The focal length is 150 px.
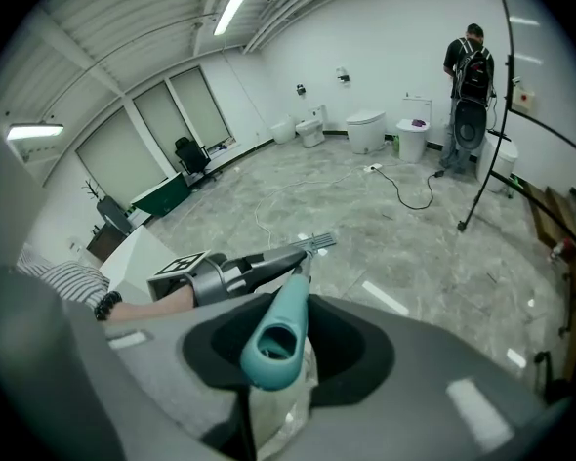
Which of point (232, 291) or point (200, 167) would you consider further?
point (200, 167)

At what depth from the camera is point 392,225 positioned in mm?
922

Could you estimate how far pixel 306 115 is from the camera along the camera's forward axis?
2919 mm

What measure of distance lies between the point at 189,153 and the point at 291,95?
2724 millimetres

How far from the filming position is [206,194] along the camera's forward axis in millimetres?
2465

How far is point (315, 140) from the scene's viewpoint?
2.45 meters

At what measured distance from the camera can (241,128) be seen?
126.78 inches

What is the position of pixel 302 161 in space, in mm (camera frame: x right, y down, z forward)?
(217, -1061, 2128)

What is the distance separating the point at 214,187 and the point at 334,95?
288.2 centimetres

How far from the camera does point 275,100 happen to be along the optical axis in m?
3.15

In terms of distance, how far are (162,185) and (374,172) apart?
367.6 cm

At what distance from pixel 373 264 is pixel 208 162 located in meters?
3.54

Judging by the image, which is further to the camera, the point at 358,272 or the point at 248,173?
the point at 248,173

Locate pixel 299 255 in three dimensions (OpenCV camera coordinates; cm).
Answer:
(1.5, 3.3, 19.2)

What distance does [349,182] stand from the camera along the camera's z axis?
1.41m

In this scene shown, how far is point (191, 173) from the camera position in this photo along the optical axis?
9.076ft

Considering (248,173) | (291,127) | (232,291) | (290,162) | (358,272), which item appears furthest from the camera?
(291,127)

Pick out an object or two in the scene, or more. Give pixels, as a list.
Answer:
- person [474,31]
